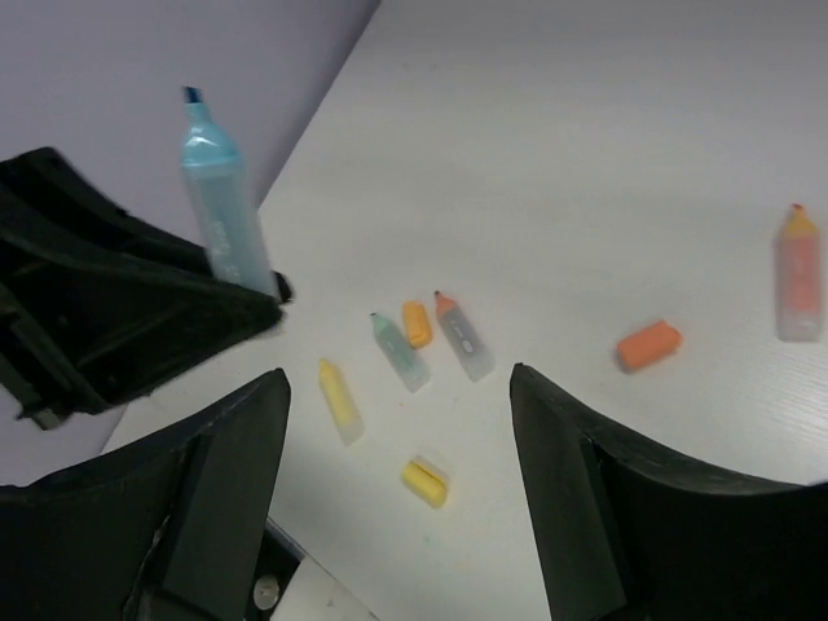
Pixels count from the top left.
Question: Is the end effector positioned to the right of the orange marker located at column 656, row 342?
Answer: No

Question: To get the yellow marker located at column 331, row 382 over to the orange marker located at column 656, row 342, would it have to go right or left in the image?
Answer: right

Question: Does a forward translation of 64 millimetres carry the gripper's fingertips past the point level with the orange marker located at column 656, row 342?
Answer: No

